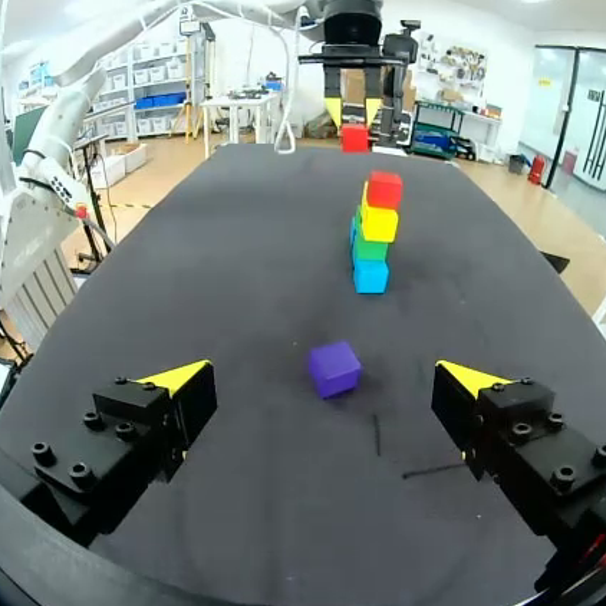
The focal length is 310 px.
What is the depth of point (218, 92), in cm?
380.4
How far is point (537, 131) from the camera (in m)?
3.85
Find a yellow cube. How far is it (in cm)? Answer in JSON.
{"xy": [378, 220], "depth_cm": 29.9}
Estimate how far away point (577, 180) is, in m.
3.19
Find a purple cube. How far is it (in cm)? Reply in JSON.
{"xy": [333, 364], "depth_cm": 21.3}
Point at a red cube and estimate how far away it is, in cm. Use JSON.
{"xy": [385, 184], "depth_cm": 28.7}
